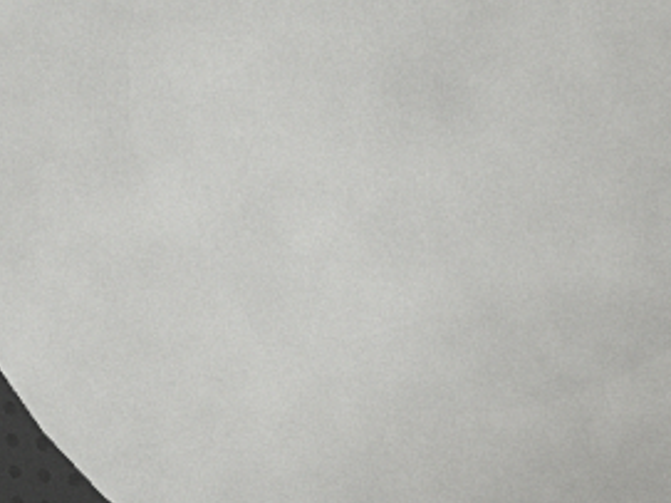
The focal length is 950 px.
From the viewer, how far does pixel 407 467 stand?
221mm

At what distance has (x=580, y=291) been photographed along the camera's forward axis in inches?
8.17

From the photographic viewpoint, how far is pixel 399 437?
222mm

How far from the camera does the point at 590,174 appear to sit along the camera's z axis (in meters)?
0.202

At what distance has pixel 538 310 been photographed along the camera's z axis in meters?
0.211

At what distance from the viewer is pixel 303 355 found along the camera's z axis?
0.743 feet

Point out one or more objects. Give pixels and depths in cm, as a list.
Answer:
- plate (511, 112): 20.4 cm

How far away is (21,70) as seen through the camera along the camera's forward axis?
0.223 m
